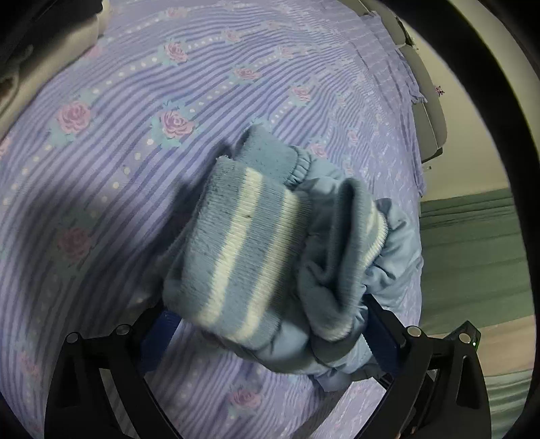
What's the z-distance of the point at (335,140) from the camera (mm)? -> 199 millimetres
Find the distance between the point at (301,332) and the camera. [mm] -> 81 millimetres
What depth would a depth sensor at the camera report for the point at (116,92) (mm)? -> 69 millimetres
Less than 900 millimetres from the camera: is that where the point at (432,273) is? -> nope
